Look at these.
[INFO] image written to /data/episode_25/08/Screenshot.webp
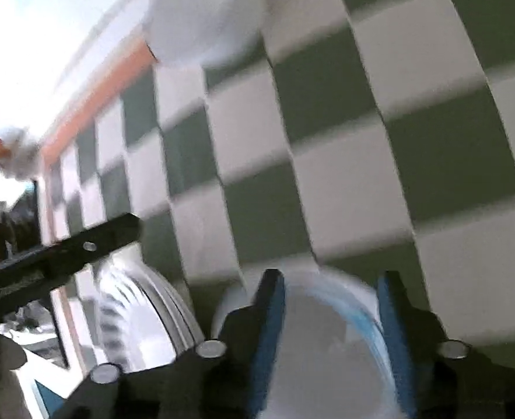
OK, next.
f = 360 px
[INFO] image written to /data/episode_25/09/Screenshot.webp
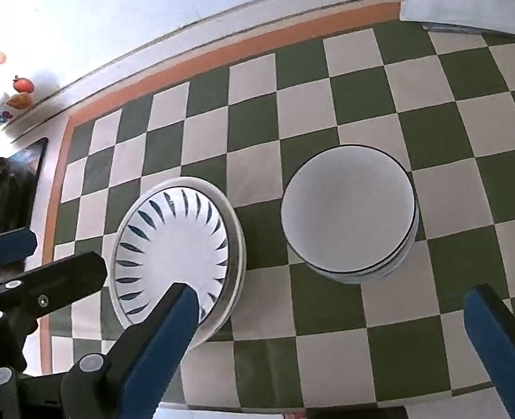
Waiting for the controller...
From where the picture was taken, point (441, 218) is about 33.2cm away.
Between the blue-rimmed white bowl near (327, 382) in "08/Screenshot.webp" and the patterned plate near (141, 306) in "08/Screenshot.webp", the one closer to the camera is the blue-rimmed white bowl.
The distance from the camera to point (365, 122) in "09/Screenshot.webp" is 40.1cm.
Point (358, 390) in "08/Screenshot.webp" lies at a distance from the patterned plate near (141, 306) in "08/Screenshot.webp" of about 23.1cm.
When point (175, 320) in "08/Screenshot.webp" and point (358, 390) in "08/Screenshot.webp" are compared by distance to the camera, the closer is point (358, 390) in "08/Screenshot.webp".
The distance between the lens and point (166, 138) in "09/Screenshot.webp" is 52.4cm.
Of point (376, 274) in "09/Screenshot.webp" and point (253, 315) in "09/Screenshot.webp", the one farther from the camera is point (253, 315) in "09/Screenshot.webp".
